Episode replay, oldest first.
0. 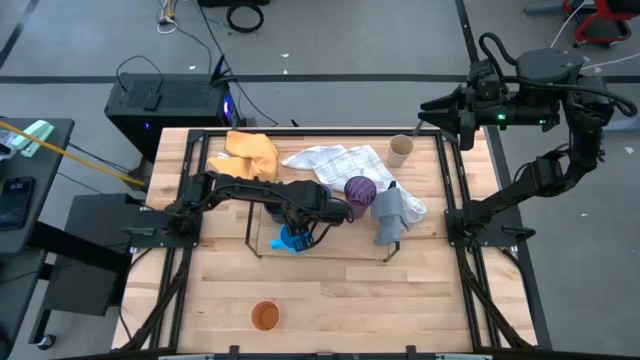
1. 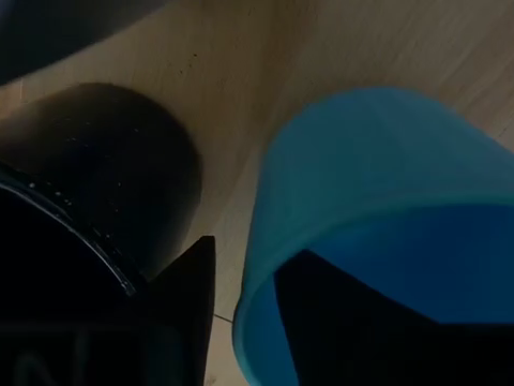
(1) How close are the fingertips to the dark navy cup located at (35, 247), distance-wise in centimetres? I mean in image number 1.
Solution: 10.2 centimetres
